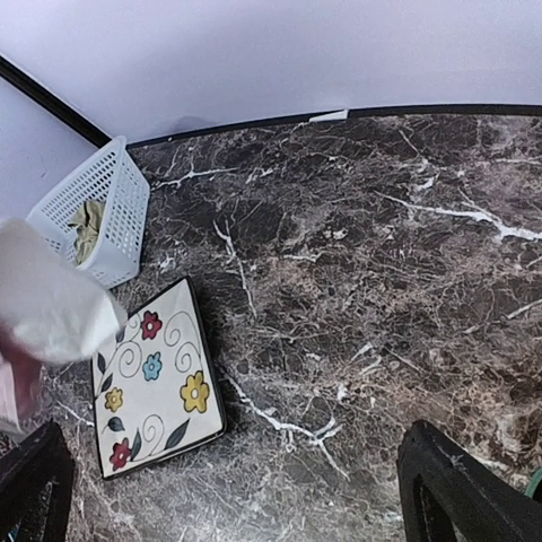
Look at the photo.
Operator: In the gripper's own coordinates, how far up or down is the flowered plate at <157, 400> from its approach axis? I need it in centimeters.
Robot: down 24.1 centimeters
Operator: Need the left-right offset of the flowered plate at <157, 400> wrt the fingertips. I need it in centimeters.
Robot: left 9.2 centimeters
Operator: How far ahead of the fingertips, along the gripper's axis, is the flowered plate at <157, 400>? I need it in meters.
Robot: 0.267 meters
